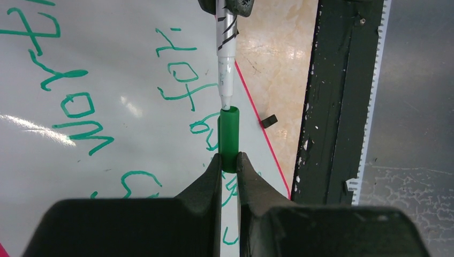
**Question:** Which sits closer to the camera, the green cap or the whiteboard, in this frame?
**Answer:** green cap

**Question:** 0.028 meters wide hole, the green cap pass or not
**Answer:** Yes

